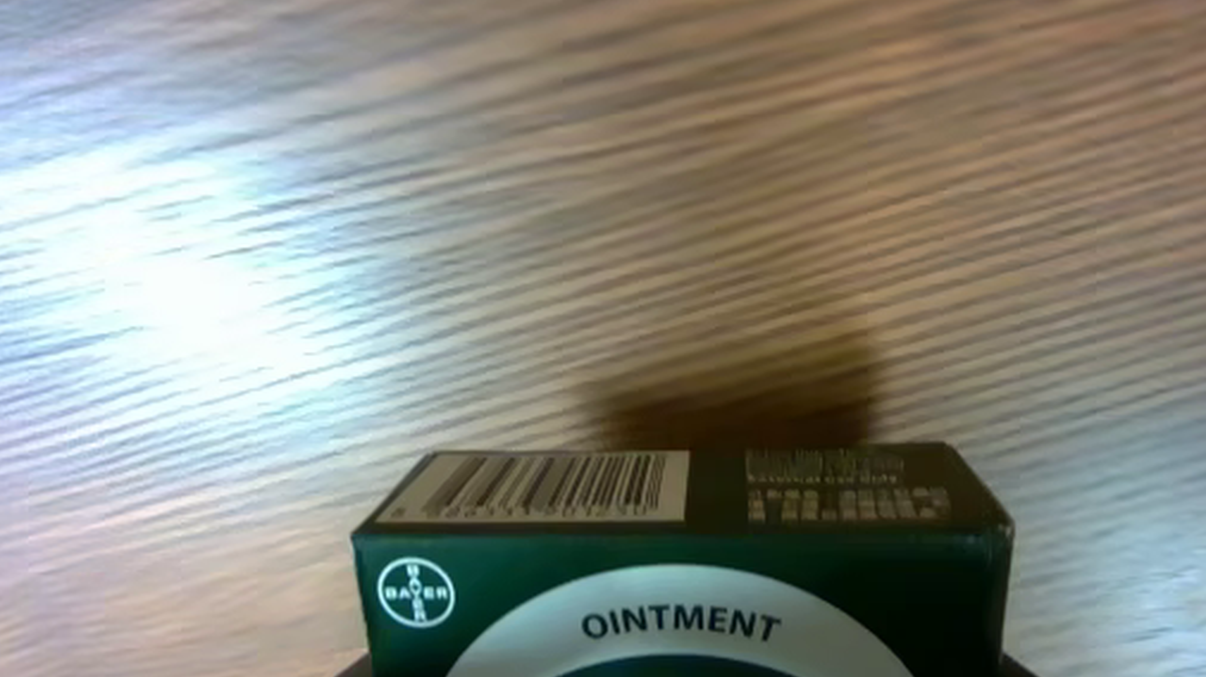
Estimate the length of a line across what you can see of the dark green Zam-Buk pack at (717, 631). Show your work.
True size ≈ 6.1 cm
Endpoints: (368, 631), (999, 631)
Size in the image = 999 − 368 = 631 px
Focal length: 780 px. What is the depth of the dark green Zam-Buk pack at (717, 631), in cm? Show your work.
Distance = focal length × true size ÷ size in the image = 780 × 6.1 ÷ 631 = 7.5 cm
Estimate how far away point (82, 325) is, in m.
0.118
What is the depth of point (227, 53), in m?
0.104
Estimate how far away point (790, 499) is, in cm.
7.7
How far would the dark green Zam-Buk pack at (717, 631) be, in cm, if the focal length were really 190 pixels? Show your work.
Distance = focal length × true size ÷ size in the image = 190 × 6.1 ÷ 631 = 1.8 cm
